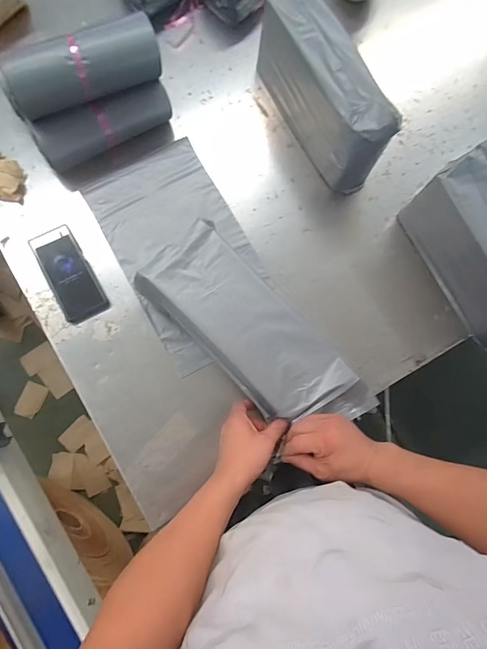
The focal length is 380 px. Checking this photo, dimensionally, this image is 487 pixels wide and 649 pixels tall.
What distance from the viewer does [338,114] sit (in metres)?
0.654

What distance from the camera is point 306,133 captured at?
2.482 feet

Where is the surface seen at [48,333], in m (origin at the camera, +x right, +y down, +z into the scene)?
(-0.337, 0.018, 0.654)

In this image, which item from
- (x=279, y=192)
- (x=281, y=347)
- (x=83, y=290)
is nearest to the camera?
(x=281, y=347)

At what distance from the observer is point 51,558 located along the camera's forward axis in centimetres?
74.0

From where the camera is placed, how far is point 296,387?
1.872ft

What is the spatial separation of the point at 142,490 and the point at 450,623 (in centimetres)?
49.6

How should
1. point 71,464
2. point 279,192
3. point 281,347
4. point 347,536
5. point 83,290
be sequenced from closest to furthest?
point 347,536 < point 281,347 < point 83,290 < point 279,192 < point 71,464

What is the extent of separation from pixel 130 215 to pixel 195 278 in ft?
0.697

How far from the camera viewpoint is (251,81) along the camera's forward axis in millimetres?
807

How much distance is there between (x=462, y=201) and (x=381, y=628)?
0.609m

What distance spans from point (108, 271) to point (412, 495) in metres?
0.588

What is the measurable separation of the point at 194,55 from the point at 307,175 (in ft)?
1.093

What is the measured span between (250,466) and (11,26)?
3.164ft

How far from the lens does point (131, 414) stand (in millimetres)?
638

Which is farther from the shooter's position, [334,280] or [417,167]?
[417,167]

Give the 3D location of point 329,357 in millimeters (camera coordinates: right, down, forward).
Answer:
(130, 53, 584)

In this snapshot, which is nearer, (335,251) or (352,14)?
(335,251)

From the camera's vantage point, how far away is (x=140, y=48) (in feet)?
2.124

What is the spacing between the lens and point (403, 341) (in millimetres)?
693

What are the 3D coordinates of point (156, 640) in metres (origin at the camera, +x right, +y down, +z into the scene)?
(-0.085, 0.311, 0.345)

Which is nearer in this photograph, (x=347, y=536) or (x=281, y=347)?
(x=347, y=536)

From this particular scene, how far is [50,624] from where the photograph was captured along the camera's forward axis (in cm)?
68.5
